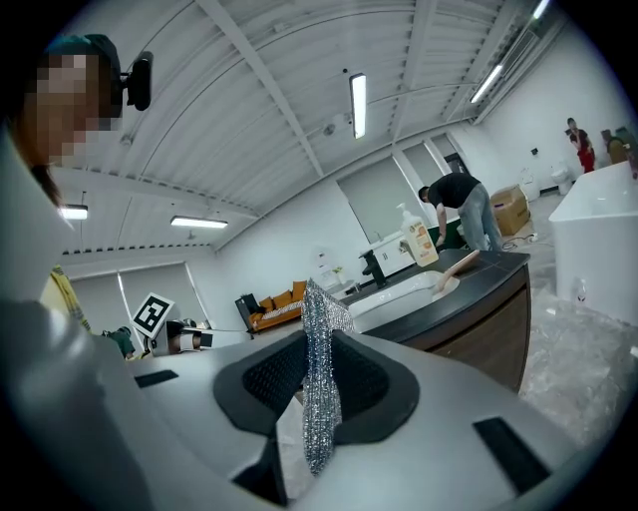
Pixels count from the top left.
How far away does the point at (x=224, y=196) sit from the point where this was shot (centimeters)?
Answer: Around 238 centimeters.
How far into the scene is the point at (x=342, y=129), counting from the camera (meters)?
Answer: Close to 2.19 meters.
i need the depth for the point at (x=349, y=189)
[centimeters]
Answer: Close to 329 centimeters.
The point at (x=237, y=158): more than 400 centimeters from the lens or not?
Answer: no
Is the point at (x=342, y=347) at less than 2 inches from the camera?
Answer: no
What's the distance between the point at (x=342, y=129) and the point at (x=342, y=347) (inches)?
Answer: The distance is about 124 inches.
